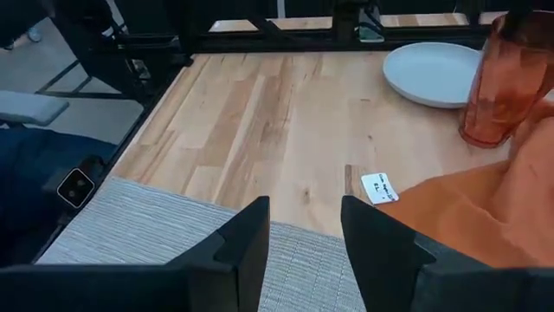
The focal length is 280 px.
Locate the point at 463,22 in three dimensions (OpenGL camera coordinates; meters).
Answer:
(0.435, 0.318, -0.653)

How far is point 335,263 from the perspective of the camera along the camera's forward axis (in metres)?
0.311

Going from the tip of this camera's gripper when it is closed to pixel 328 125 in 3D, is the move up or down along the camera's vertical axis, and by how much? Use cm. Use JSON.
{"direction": "up", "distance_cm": 7.3}

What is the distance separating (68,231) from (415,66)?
0.638m

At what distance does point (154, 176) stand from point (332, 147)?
274 millimetres

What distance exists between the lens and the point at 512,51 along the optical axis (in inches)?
12.32

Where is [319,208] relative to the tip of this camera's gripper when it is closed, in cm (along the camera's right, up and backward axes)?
(4.3, -4.6, -25.1)

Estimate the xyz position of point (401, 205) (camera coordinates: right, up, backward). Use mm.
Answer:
(153, -59, -349)

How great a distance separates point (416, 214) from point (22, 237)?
0.754 m

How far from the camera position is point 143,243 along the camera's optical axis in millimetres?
349

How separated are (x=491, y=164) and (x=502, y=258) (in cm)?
14.7

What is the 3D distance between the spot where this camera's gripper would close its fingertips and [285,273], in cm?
22.7

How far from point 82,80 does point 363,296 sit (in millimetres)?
2693

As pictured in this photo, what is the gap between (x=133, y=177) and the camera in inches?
16.79

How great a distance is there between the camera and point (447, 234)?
0.314m

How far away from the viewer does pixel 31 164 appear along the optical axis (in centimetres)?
64.0

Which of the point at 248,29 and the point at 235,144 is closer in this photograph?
the point at 235,144

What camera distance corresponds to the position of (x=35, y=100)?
0.792 m

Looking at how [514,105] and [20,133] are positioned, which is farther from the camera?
[20,133]

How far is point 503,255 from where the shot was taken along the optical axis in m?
0.287

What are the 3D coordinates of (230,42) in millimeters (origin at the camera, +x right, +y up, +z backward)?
(-114, 277, -665)

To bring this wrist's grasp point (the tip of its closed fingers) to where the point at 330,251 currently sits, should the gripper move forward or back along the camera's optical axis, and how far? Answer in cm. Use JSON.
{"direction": "forward", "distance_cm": 21.1}

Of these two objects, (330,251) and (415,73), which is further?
(415,73)

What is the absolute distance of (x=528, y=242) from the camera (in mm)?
289

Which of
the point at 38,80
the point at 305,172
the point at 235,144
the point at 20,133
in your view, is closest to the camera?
the point at 305,172

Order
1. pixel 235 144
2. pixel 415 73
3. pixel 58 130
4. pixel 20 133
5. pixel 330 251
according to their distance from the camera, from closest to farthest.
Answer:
pixel 330 251 → pixel 235 144 → pixel 415 73 → pixel 20 133 → pixel 58 130

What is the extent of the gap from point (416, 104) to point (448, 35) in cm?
25.0
